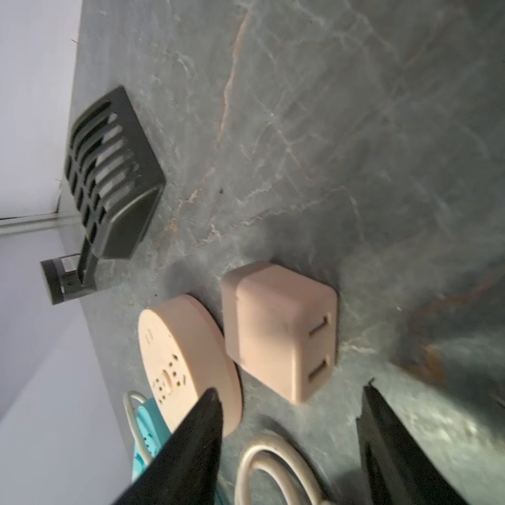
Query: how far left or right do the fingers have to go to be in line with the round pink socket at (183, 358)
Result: 6.0 cm left.
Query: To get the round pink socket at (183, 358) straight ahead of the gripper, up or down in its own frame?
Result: Down.
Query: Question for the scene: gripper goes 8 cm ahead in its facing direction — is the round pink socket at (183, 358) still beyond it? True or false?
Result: False.
